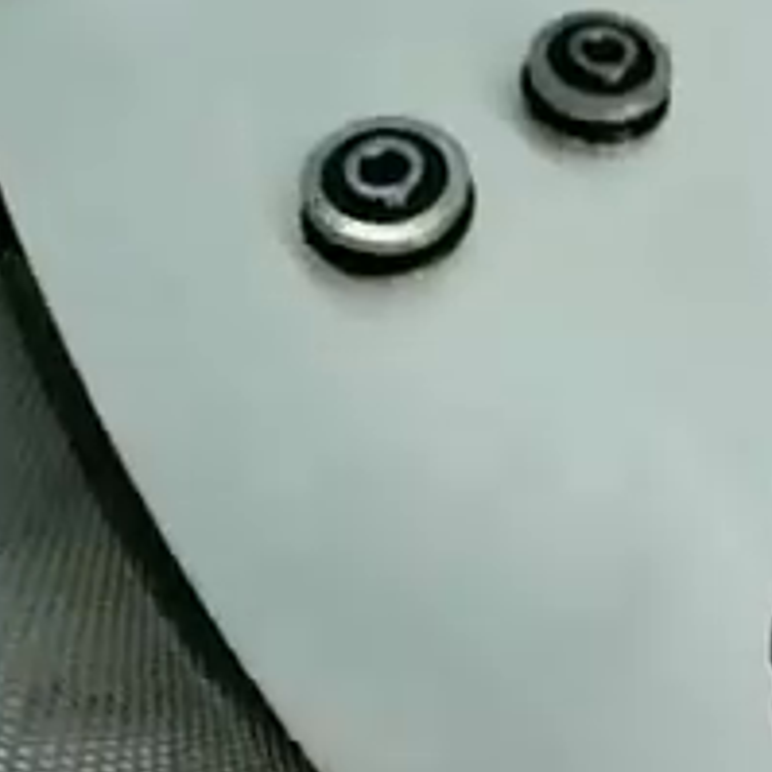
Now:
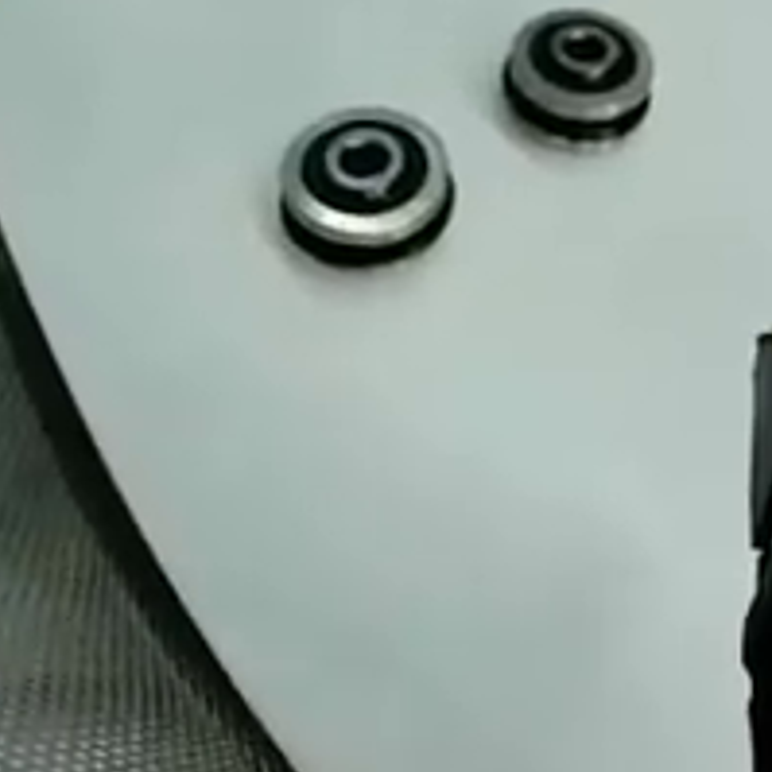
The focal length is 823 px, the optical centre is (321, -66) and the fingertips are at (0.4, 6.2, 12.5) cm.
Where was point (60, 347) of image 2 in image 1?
[80, 362]
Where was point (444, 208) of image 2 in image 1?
[464, 214]
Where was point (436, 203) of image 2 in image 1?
[456, 210]
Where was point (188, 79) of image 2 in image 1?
[205, 90]
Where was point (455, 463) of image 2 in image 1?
[477, 474]
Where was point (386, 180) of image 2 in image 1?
[406, 188]
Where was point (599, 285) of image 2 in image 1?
[621, 289]
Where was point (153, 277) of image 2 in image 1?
[172, 290]
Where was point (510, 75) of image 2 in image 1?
[528, 79]
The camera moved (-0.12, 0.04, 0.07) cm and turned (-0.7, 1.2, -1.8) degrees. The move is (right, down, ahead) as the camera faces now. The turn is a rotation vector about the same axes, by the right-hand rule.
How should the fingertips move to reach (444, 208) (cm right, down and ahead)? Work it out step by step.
Same point in image 1: (464, 214)
Lens distortion: too large to triangulate
Depth by eye ≈ 19.5 cm
Right of the camera ≈ 3.0 cm
Down from the camera ≈ 6.8 cm
Offset = (right, down, depth) - fingertips = (3.0, 6.8, 19.5) - (0.4, 6.2, 12.5) = (2.6, 0.6, 7.0) cm
Between the fingers? no
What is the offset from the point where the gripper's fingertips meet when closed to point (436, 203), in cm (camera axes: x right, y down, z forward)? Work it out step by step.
Same point in image 1: (456, 210)
Lens distortion: small
Corrected for the turn = (456, 210) rotated by (0.7, -1.2, 1.8) degrees = (429, 202)
Parallax in x = 429 - 436 = -7 px, too small to triangulate
Depth by eye ≈ 19.1 cm
Right of the camera ≈ 2.8 cm
Down from the camera ≈ 6.5 cm
Offset = (right, down, depth) - fingertips = (2.8, 6.5, 19.1) - (0.4, 6.2, 12.5) = (2.4, 0.3, 6.6) cm
Between the fingers? no
